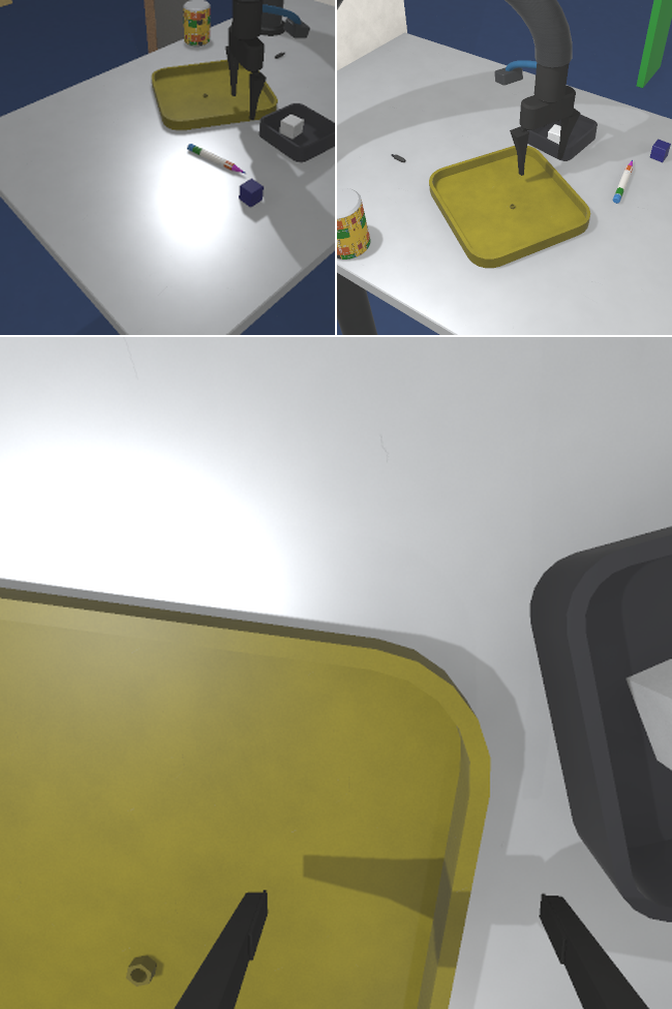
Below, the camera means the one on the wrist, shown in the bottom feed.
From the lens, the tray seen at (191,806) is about 19.0 centimeters away.
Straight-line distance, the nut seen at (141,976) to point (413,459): 22.8 centimeters.
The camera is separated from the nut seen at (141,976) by 20.6 centimeters.
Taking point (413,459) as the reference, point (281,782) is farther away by 2.6 centimeters.
